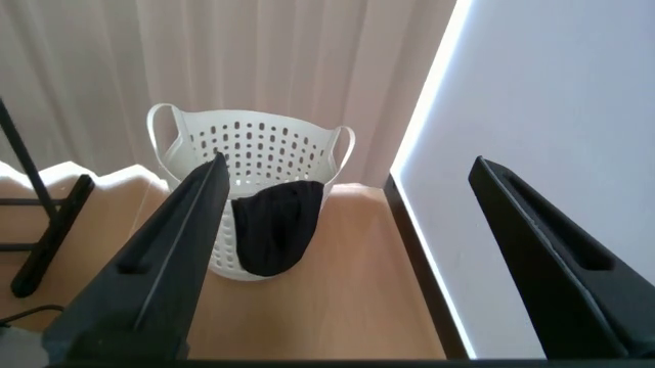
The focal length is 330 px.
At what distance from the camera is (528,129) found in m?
0.613

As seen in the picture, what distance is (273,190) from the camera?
68.2 cm

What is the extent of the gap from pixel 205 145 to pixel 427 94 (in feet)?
2.119

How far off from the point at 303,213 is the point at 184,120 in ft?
1.285

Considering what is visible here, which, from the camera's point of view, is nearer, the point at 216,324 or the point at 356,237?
the point at 216,324

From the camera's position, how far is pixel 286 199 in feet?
2.177

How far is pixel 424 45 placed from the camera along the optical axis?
886 millimetres

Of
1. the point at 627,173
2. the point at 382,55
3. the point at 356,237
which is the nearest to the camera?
the point at 627,173

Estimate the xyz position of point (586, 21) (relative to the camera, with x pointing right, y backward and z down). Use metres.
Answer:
(0.408, -0.515, -0.254)

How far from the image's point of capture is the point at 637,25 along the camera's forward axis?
445 mm

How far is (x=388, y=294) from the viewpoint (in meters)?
0.918

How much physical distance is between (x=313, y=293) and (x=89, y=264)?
58.0 centimetres

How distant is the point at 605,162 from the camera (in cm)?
47.3

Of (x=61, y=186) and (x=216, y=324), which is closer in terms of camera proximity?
(x=216, y=324)

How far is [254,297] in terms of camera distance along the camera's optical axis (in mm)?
844

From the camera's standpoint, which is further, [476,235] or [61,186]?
[61,186]

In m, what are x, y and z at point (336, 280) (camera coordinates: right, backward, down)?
(0.027, -0.924, 0.270)

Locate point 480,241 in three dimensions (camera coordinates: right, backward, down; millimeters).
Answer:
(337, -726, 128)

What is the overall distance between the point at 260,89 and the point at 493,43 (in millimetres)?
582

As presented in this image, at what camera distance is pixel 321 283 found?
2.989ft

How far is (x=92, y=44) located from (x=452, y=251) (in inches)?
41.20

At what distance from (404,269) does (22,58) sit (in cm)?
117.1

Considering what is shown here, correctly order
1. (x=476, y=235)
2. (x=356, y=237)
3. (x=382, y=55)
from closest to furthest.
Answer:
(x=476, y=235), (x=382, y=55), (x=356, y=237)
